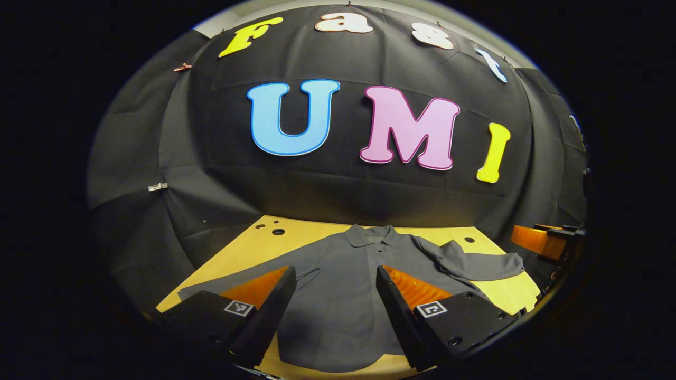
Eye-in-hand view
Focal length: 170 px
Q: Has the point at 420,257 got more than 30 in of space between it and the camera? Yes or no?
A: No
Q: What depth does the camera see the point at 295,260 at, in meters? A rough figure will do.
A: Looks like 0.46 m.
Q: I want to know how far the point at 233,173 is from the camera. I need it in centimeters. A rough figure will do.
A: Maybe 62 cm.
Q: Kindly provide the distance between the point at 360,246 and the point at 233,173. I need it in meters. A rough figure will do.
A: They're about 0.61 m apart.
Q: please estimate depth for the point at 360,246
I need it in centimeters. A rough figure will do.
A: About 55 cm from the camera.
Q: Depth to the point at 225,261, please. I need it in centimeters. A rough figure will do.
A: Roughly 41 cm.
